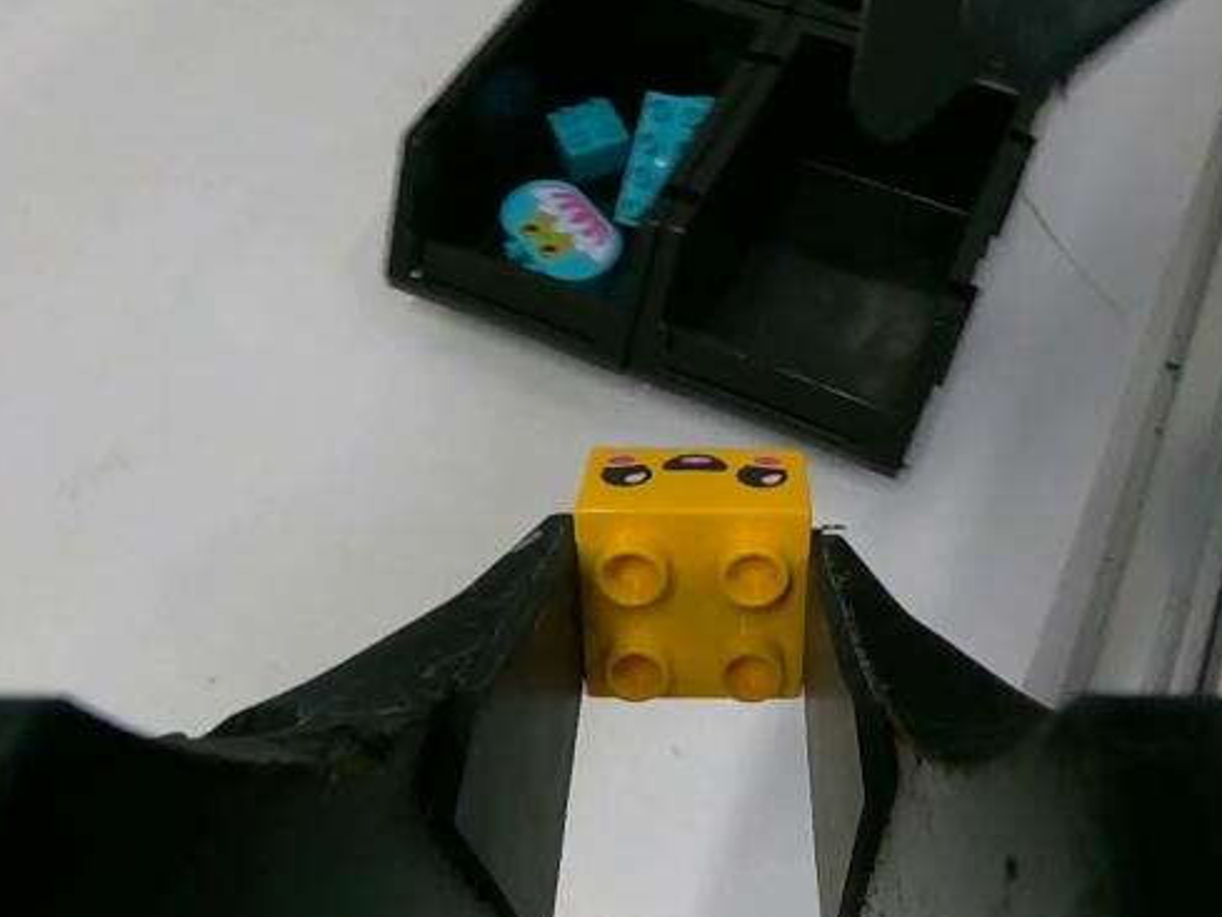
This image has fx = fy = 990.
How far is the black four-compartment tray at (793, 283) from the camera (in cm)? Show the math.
Real span ≈ 23.8 cm
Opposite edges: (505, 22), (1005, 212)
Apparent span = √((1005 − 505)² + (212 − 22)²) = 535 px
Distance = focal length × real span / apparent span = 990 × 23.8 / 535 = 44.0 cm
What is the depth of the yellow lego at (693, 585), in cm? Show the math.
Real span ≈ 3.5 cm
Opposite edges: (693, 451), (693, 695)
Apparent span = 695 − 451 = 244 px
Distance = focal length × real span / apparent span = 990 × 3.5 / 244 = 14.2 cm
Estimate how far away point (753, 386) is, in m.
0.398
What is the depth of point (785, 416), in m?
0.397
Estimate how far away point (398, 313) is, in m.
0.457
